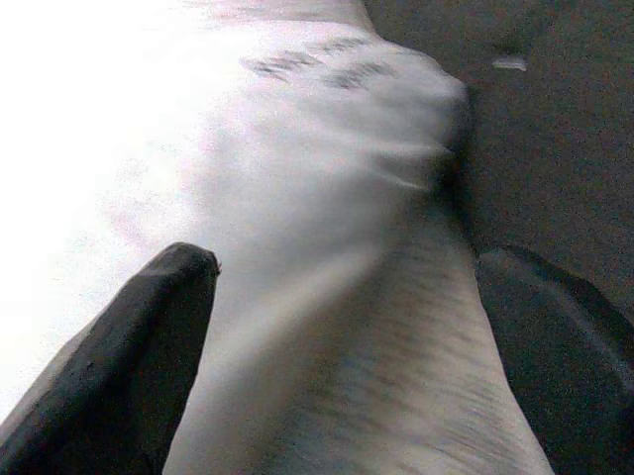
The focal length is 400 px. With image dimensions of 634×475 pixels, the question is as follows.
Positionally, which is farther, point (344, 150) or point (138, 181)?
point (344, 150)

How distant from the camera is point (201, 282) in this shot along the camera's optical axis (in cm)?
8.9

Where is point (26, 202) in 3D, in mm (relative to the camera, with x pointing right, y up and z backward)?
(-134, 15, -184)

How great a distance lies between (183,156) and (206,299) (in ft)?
0.46

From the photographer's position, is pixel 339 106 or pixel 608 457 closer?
pixel 608 457

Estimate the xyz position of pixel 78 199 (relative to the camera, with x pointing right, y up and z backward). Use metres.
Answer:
(-0.112, 0.017, -0.186)

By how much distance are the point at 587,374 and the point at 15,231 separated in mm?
206

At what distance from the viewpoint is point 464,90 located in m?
0.40

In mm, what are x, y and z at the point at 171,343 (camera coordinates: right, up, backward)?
(-27, -20, -73)

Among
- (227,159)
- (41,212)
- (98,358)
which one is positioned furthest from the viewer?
(227,159)

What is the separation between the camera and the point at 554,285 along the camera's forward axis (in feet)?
0.25

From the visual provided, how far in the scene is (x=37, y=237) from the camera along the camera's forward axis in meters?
0.17

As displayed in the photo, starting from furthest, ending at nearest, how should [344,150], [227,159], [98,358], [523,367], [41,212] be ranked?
[344,150] > [227,159] > [41,212] > [523,367] > [98,358]

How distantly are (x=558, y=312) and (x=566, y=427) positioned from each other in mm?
20

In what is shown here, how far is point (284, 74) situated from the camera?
29.3cm

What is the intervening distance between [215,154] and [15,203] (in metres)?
0.10

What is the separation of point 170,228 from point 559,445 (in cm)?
16.3

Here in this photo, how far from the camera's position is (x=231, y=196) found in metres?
0.21

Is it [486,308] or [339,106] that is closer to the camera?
[486,308]

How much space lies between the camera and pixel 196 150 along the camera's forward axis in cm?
21.9

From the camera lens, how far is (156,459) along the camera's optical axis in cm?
7.0

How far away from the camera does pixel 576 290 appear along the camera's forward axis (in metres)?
0.07

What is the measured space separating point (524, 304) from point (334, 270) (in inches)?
6.08
